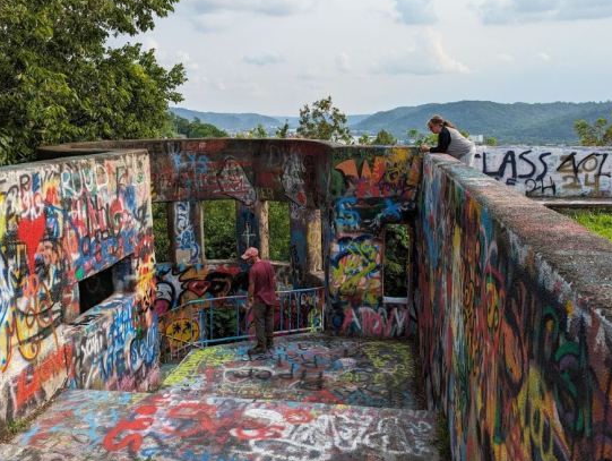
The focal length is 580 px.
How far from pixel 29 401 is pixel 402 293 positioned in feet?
41.2

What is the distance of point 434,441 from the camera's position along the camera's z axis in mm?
5106

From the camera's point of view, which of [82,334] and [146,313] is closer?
[82,334]

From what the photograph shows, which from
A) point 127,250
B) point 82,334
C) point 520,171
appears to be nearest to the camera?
point 82,334

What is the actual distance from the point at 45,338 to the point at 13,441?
3.70 feet

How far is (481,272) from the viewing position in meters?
3.47

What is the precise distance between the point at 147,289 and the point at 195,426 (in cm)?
399

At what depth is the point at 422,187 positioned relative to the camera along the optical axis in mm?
8797

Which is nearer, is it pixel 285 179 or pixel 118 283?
pixel 118 283

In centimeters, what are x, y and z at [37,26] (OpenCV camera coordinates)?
(-523, -398, 1132)

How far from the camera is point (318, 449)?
495 cm

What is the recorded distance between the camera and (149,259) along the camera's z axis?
9097 mm

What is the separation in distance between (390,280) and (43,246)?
11.8 meters

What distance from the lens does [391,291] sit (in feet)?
56.5

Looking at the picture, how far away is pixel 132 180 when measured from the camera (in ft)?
27.3

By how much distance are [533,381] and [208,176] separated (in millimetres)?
11658

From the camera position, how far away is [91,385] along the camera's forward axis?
22.9 ft

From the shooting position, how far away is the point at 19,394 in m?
5.54

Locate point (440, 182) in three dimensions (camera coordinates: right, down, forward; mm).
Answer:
(1399, -495, 6022)

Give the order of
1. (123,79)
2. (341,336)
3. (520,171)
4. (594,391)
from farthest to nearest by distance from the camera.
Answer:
(123,79), (520,171), (341,336), (594,391)

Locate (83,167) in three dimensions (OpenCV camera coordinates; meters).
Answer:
(-2.61, -0.75, 6.86)

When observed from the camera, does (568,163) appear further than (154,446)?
Yes

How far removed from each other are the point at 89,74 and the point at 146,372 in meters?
8.98
